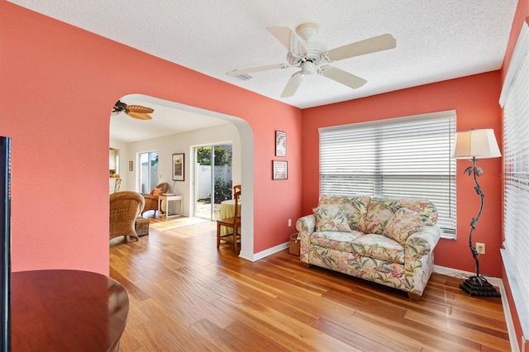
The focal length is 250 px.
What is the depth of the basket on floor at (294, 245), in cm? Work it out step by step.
Edge pixels: (296, 232), (296, 255)
Physical size ≈ 36.6 cm
Size in the image = 255 - 232 = 23 px
Distance = focal length * physical size / size in the image = 250 * 36.6 / 23 = 397.8 cm
